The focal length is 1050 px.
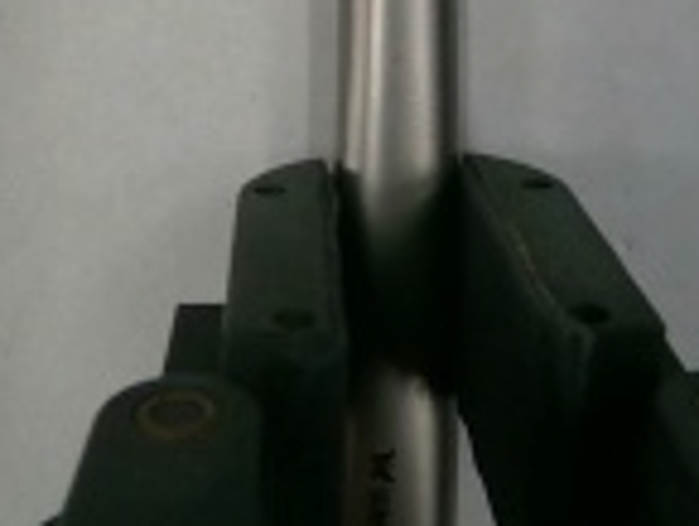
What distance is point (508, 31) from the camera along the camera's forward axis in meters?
0.107

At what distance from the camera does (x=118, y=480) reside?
2.40 inches

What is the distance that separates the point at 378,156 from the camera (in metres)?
0.091

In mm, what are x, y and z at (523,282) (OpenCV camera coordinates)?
(13, 1, 77)

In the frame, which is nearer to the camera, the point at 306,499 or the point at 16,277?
the point at 306,499

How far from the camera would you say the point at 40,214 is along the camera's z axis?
11.0cm

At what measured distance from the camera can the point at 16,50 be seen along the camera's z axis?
0.350 feet

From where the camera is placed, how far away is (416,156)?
3.58 inches

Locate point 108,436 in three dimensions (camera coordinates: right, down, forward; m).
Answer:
(-0.015, 0.010, 0.064)

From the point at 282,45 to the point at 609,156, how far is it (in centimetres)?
3.6

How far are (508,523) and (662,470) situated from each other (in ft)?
0.061

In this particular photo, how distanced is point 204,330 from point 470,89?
3.9 cm

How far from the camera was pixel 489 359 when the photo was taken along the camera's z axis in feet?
0.280

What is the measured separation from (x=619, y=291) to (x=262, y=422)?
2.7cm

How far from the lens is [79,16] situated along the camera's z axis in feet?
0.347

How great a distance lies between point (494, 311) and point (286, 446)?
2.1 centimetres

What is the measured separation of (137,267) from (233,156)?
16mm

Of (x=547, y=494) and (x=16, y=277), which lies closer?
(x=547, y=494)

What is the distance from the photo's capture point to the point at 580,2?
10.6cm

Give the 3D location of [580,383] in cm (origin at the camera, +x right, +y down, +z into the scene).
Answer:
(1.5, 0.8, 7.1)

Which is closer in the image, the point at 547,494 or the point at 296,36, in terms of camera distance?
the point at 547,494
